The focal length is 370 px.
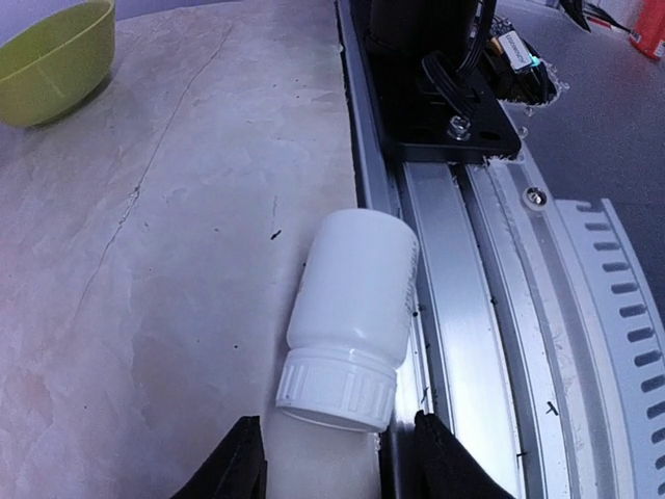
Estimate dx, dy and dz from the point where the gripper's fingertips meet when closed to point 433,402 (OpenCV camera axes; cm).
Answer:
(3.0, -0.3, 1.1)

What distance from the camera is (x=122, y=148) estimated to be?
0.163m

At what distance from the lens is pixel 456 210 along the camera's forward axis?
144 millimetres

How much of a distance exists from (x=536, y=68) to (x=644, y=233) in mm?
146

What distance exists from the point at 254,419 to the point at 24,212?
15.8cm

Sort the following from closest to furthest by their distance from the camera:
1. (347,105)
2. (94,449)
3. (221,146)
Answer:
(94,449) → (221,146) → (347,105)

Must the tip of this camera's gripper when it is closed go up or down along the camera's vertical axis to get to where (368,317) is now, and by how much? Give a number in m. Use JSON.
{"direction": "up", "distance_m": 0.034}

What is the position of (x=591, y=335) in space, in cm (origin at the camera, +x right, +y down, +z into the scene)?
(9.7, 3.2, 11.2)

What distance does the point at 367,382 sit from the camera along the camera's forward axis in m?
0.084

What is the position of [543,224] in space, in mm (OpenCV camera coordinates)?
(90, -11, 139)

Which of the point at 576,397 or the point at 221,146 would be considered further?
the point at 221,146

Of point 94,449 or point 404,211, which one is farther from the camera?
point 404,211

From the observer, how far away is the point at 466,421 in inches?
3.95

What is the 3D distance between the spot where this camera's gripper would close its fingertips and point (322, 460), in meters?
0.011

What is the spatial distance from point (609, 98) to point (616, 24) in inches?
12.57

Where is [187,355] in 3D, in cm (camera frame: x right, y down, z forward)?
(-4.8, 3.4, 11.0)

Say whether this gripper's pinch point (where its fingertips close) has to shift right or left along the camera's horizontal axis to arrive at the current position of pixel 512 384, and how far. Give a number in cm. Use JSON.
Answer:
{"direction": "right", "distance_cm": 5.8}

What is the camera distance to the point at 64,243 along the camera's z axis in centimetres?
13.2

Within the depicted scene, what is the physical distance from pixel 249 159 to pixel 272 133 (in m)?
0.020

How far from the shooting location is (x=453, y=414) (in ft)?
0.334

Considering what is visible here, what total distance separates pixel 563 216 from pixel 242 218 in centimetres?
13.9

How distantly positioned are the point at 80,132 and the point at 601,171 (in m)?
0.297

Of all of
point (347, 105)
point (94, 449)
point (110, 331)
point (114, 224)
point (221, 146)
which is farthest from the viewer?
point (347, 105)

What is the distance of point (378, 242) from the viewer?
100 millimetres

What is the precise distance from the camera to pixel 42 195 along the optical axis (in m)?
0.146

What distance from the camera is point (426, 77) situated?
17.1cm
